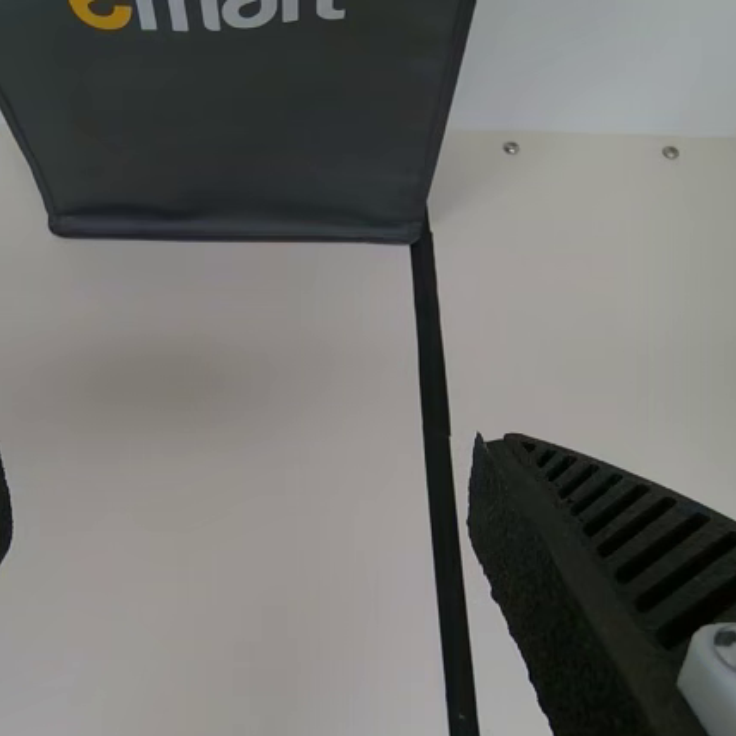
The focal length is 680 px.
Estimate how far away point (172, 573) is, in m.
0.426
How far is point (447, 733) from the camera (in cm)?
39.0
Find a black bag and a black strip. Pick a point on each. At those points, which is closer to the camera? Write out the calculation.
Black bag: pixel (171, 119), depth ≈ 43.3 cm
Black strip: pixel (427, 300), depth ≈ 51.6 cm
Depths: 43.3 < 51.6
Closer: black bag
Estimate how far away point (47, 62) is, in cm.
39.3
